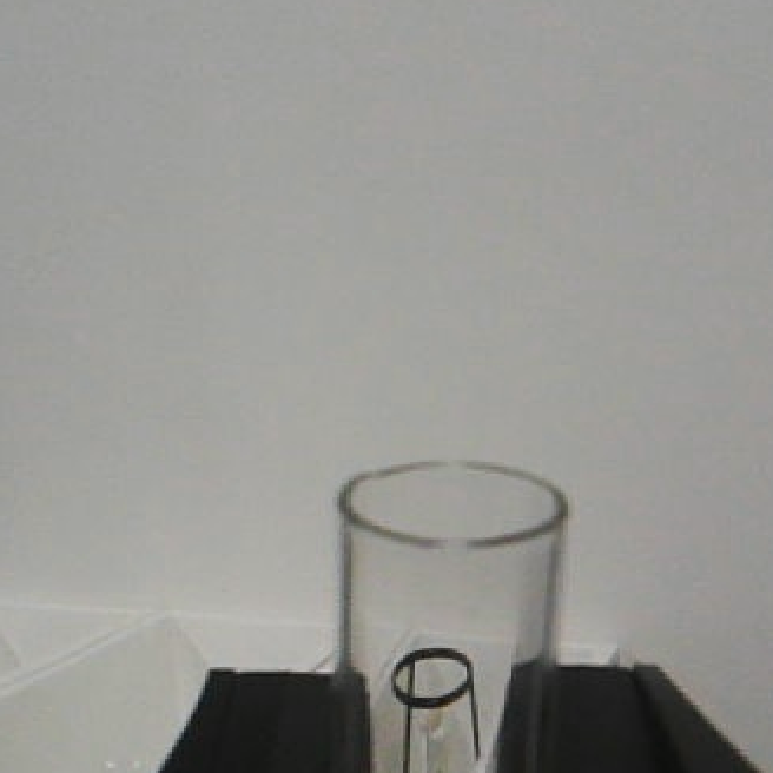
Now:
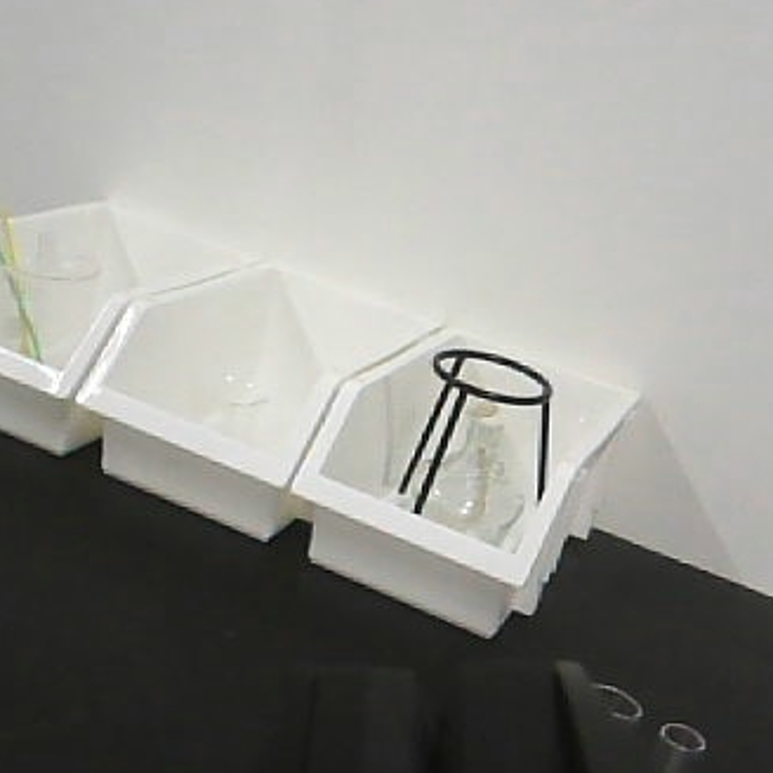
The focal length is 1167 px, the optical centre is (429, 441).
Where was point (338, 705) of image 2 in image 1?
on the gripper
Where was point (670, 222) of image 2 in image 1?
[579, 437]
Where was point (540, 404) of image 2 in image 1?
[468, 692]
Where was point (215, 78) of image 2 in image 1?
[60, 431]
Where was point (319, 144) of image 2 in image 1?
[182, 467]
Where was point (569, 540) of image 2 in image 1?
out of view
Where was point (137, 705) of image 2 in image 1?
out of view
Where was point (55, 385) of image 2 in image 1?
out of view
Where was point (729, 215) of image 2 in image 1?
[641, 410]
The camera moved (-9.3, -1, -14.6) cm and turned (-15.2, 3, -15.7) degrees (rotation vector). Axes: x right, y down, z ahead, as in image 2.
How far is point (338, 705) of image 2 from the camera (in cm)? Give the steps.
Match in image 1: it moves with the camera, so can't triangulate
Depth ~ 10.5 cm
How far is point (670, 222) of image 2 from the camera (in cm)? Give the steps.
Match in image 1: (579, 437)
Lens distortion: small
With the camera's turn undone = (579, 437) rotated by (15.2, -3, 15.7) degrees = (560, 159)
Disparity in x = 560 - 670 = -110 px
Pixels from centre = 560 - 429 = 131 px
Depth = (focal length * move right - pixels from centre * move ahead) / disparity = (1167 * (-9.3) - 131 * (-14.6)) / (-110) = (-10853.1 - (-1912.6)) / (-110) = -8940.5 / (-110) = 81.3 cm
